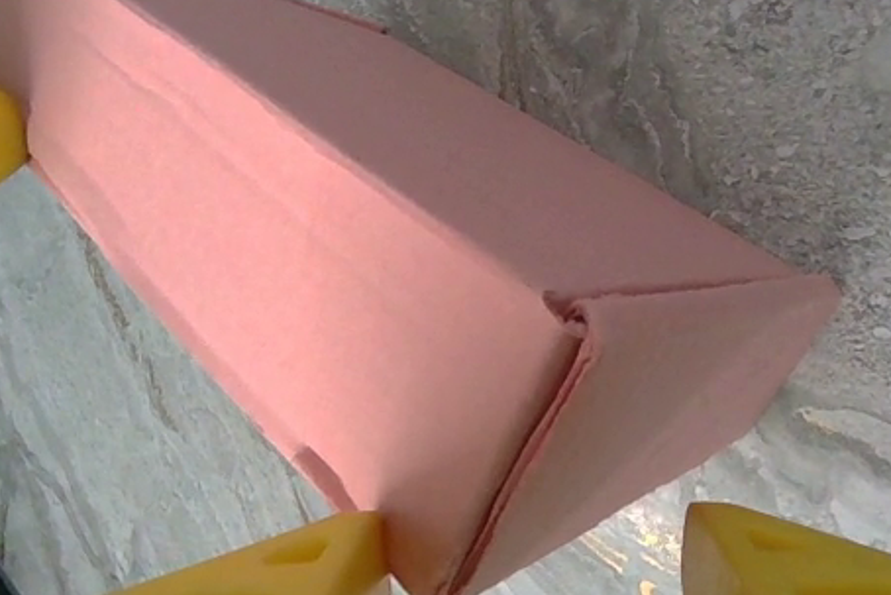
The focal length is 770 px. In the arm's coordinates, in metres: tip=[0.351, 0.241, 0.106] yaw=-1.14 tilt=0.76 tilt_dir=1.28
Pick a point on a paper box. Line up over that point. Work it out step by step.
Paper box: pixel (481, 330)
Going straight down, the gripper lands at: (539, 544)
Error right in the image ~ 0.004 m
Error up in the image ~ 0.028 m
Image right, in the arm's axes = (cos(yaw), sin(yaw)) = (cos(-1.14), sin(-1.14)) = (0.418, -0.909)
Image up, in the arm's axes = (-sin(yaw), cos(yaw)) = (0.909, 0.418)
Move = error right * image right + error up * image up = 0.004 * (0.418, -0.909) + 0.028 * (0.909, 0.418) = (0.027, 0.008) m
New position = tip + move = (0.351, 0.241) + (0.027, 0.008) = (0.378, 0.249) m
Length of the move = sqrt(0.027**2 + 0.008**2) = 0.028 m
Lined up before the move (within 0.02 m)? 0.028 >= 0.02, so no
